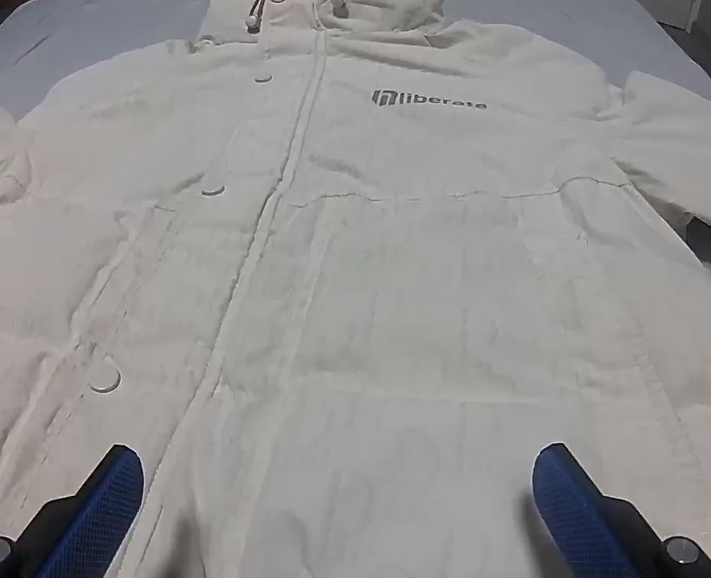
<question>Where in the image do you see the grey chest lettering, and how far from the camera (in inches)?</question>
<answer>(417, 99), 12.9 inches</answer>
